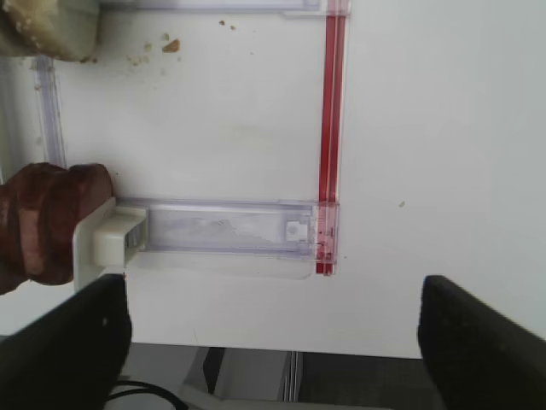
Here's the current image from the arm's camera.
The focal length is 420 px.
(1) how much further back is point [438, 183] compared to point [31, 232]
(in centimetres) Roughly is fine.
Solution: about 4 cm
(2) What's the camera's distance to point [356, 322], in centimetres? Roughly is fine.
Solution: about 27 cm
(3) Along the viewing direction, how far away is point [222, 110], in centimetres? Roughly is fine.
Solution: about 24 cm
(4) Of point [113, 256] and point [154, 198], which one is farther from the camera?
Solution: point [154, 198]
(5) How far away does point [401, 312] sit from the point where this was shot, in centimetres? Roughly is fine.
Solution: about 27 cm
